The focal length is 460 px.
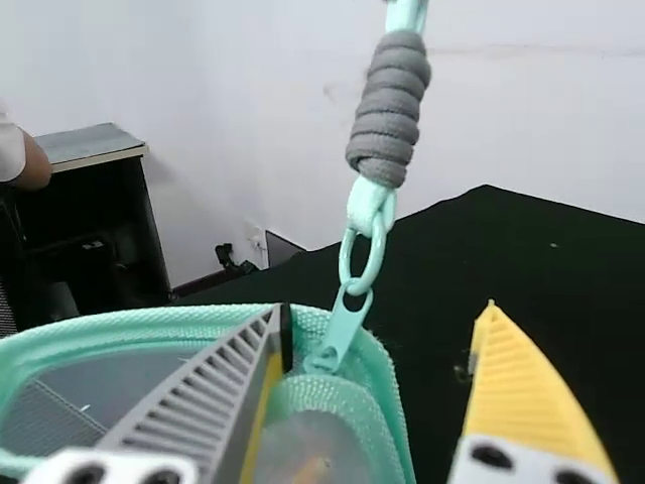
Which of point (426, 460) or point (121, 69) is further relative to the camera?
point (121, 69)

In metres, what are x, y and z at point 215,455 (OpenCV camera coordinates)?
(-0.017, 0.039, 0.081)

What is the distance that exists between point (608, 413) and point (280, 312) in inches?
12.37

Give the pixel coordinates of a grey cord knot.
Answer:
(388, 101)

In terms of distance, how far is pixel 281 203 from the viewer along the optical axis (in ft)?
5.114

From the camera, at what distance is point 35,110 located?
1.625m

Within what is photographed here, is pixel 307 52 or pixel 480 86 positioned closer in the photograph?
pixel 480 86

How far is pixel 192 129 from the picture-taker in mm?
1826

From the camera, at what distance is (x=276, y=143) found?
1452 mm

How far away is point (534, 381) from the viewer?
0.316ft

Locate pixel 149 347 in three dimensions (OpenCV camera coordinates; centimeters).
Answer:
(-5.5, 3.7, 15.5)

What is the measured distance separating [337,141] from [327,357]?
43.02 inches

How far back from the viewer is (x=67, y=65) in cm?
162.7

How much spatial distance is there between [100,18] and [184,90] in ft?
1.178

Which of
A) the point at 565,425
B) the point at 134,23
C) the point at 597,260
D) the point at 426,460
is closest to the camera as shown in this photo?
the point at 565,425

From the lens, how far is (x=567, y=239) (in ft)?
1.763

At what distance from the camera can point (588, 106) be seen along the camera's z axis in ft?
2.200
